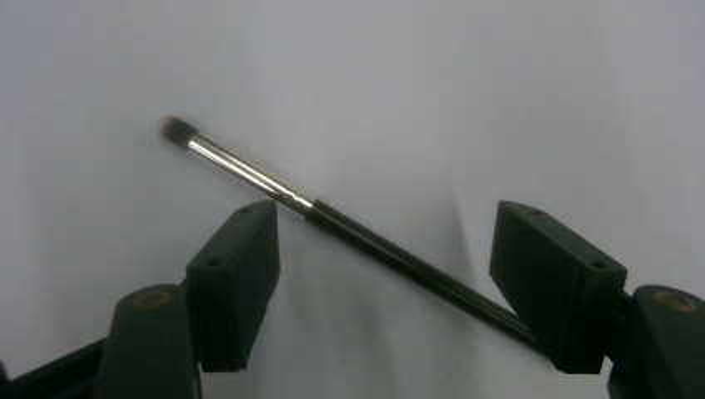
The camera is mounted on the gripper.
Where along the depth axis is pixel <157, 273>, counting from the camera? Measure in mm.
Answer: 119 millimetres, roughly.
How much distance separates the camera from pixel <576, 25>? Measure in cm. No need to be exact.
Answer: That's 14 centimetres.
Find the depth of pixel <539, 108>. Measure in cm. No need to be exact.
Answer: The camera is 13 centimetres from pixel <539, 108>.
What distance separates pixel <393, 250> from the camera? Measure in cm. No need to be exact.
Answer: 12 centimetres.
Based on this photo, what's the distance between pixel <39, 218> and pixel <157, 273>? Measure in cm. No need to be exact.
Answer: approx 4 centimetres
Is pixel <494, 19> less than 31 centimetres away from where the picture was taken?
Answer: Yes
